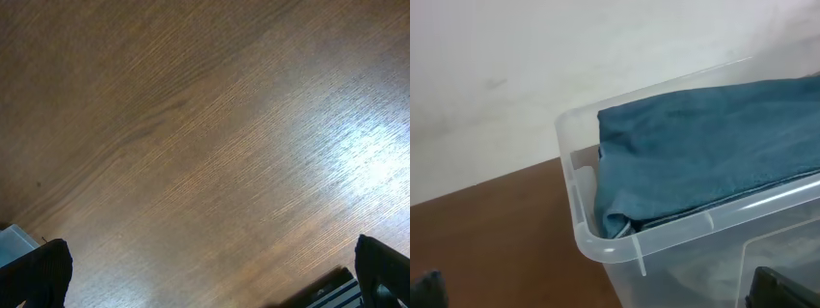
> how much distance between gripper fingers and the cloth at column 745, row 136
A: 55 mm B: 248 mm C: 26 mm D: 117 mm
B
